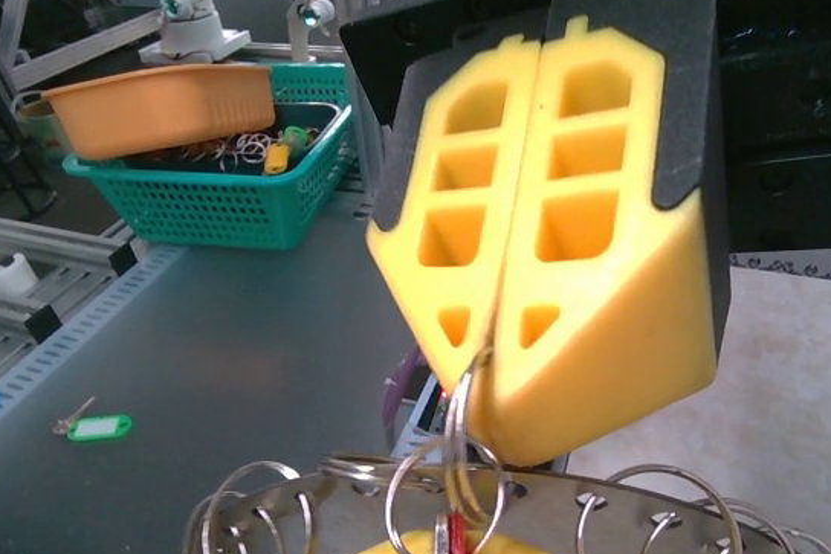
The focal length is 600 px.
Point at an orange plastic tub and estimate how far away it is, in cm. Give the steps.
Position in the image: (159, 109)
Edges: (63, 126), (269, 87)
Apparent span = √((269 - 63)² + (126 - 87)²) = 210 px
True span ≈ 21.2 cm
Depth = focal length × true span / apparent span = 600 × 21.2 / 210 = 60.6 cm
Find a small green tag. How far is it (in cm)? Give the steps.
Position in the image: (107, 426)
Edges: (68, 431), (132, 425)
Apparent span = √((132 - 68)² + (431 - 425)²) = 64 px
True span ≈ 5.1 cm
Depth = focal length × true span / apparent span = 600 × 5.1 / 64 = 47.8 cm
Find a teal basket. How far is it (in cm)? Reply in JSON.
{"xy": [179, 208], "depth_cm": 63.0}
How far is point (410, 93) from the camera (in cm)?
10.5
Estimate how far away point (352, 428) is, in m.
0.478
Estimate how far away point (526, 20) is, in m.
0.106
